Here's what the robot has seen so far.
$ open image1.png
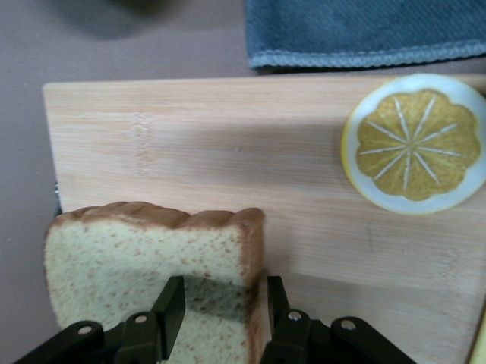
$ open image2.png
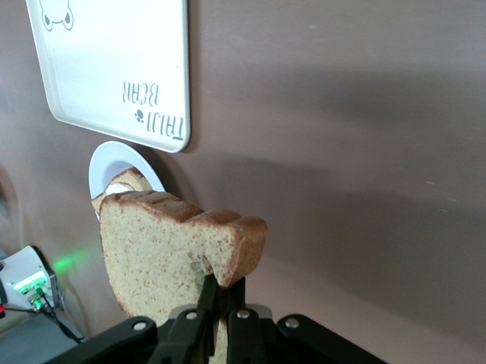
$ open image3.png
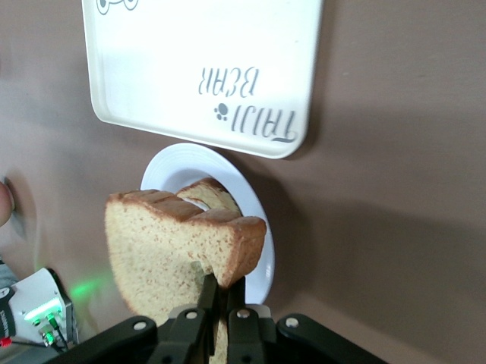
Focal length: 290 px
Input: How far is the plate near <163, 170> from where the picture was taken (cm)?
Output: 36.8 cm
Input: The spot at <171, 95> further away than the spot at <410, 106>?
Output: yes
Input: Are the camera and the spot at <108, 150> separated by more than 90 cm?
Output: no
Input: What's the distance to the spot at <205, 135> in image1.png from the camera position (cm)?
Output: 15.3 cm
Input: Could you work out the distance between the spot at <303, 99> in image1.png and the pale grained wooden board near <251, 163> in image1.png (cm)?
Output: 4.0 cm
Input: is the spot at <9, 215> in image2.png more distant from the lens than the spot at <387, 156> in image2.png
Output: yes
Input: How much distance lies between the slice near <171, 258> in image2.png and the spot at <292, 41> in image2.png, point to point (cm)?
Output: 21.6 cm
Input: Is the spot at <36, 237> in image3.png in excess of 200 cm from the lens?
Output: no
